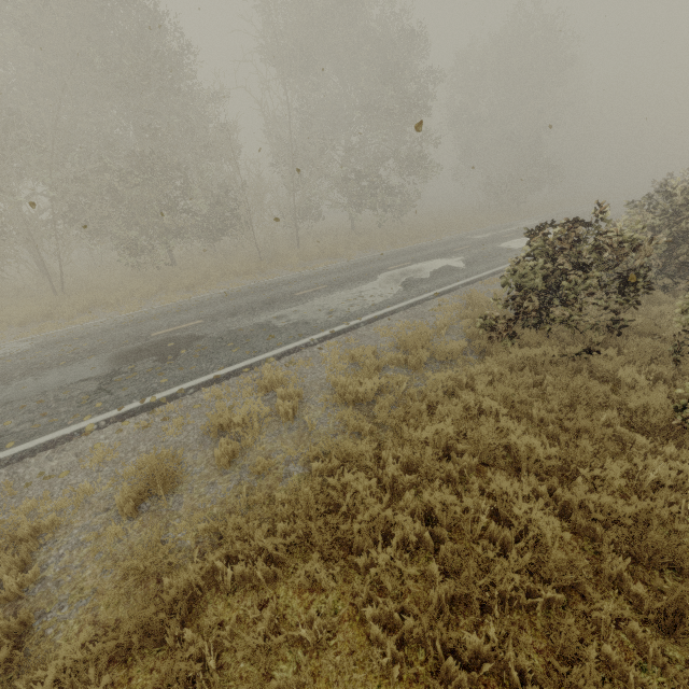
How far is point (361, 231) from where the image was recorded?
27.0 metres

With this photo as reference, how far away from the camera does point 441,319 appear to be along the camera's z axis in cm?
940

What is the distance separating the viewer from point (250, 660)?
3287 millimetres

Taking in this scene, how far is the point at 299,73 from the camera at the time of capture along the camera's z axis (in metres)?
23.6

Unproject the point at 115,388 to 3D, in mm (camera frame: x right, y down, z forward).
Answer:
(-4988, 951, 7512)

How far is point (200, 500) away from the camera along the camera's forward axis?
15.9ft

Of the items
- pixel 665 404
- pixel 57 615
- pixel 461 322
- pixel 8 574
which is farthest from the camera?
pixel 461 322

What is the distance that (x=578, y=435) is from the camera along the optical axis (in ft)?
17.0

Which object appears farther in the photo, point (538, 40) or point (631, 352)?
point (538, 40)

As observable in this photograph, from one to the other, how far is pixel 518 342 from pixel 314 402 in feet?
16.5

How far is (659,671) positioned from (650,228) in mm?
11790

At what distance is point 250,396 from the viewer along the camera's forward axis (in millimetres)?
7191

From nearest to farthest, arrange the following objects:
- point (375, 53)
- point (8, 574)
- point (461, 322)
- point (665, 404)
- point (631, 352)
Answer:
point (8, 574) → point (665, 404) → point (631, 352) → point (461, 322) → point (375, 53)

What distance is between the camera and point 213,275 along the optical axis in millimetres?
17734

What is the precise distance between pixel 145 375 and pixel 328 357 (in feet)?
13.9

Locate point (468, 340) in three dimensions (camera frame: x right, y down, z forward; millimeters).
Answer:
(3201, -97, 8867)

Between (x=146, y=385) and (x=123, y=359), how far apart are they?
73.0 inches

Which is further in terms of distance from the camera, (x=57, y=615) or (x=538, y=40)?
(x=538, y=40)

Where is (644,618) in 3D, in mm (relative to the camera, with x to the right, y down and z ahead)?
(2920, 2669, 3355)

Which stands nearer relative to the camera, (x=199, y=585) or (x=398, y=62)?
(x=199, y=585)

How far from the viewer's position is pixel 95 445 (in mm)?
6031
